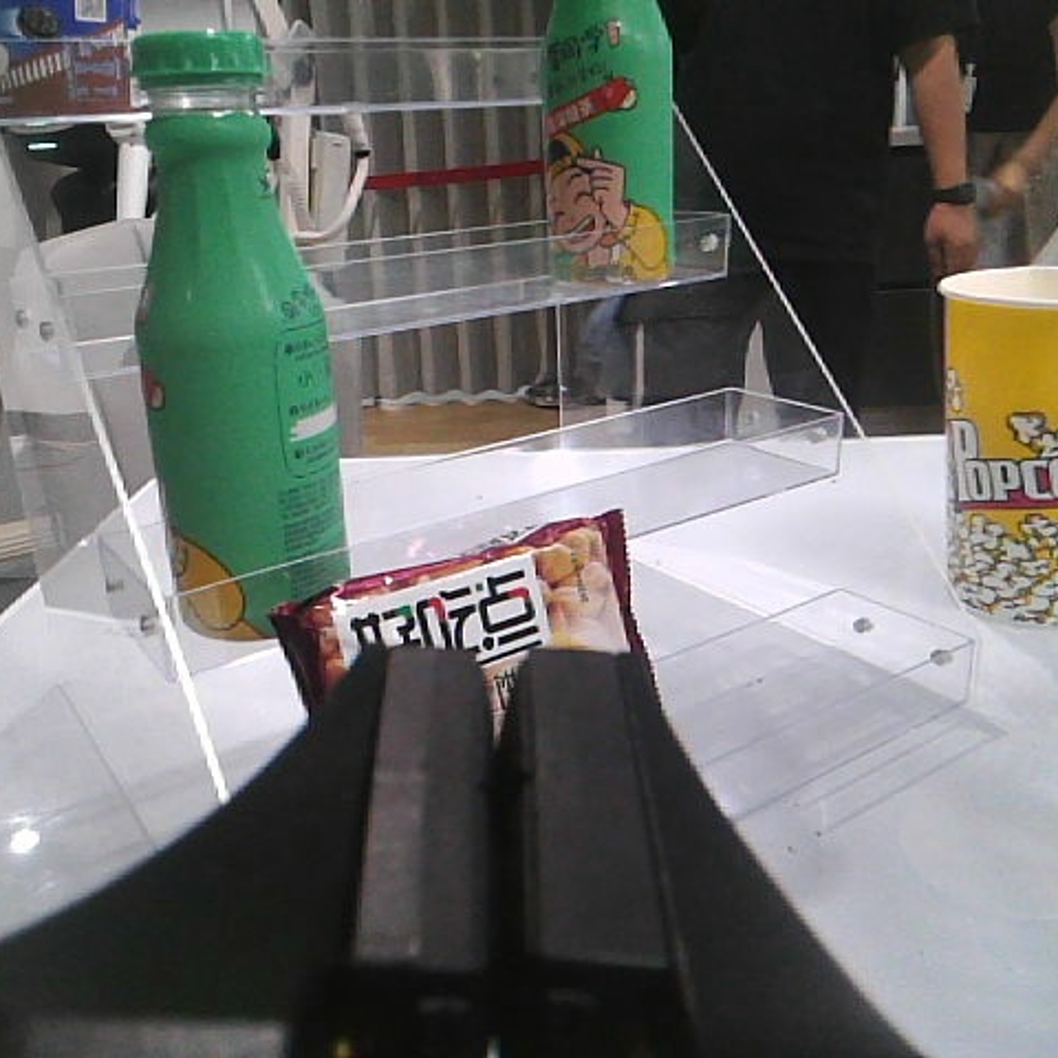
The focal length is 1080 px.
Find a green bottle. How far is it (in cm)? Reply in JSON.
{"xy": [232, 340], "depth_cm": 35.7}
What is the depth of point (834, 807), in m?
0.44
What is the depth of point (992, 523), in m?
0.57
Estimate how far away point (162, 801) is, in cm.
47.5
